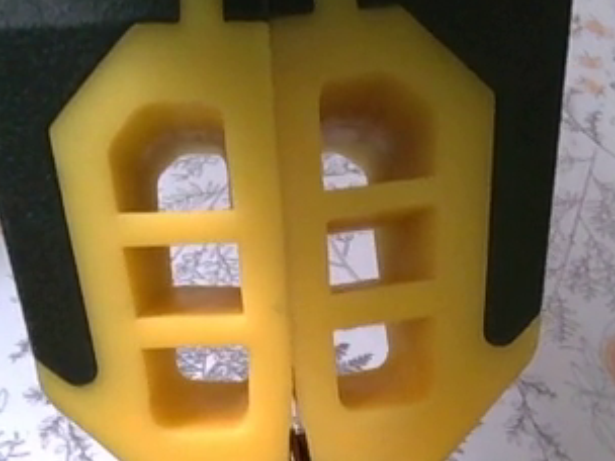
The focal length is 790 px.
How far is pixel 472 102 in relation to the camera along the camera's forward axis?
72 millimetres

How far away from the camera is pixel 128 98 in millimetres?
69

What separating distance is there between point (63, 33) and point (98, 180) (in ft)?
0.042

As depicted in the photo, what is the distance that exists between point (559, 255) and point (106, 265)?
379 millimetres

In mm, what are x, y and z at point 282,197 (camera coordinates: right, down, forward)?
(-2, -3, 74)

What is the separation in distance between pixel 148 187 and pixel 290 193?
14 mm

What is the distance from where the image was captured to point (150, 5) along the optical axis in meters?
0.067

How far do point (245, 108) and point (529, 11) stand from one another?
0.084 feet

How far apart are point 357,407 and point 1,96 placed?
4.6 centimetres

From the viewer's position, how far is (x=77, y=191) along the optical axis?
0.236ft

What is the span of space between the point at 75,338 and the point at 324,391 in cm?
2.6

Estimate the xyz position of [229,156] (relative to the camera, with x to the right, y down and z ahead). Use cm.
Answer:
(-0.7, -0.6, 7.2)

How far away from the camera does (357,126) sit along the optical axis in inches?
3.17

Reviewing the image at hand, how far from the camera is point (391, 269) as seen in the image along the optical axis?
8.6 cm

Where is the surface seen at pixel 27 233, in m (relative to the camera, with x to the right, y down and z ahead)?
(-0.026, 0.000, 0.073)

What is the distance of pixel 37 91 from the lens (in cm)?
6.9

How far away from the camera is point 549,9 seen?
0.070 m

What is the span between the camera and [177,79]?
6.9 cm
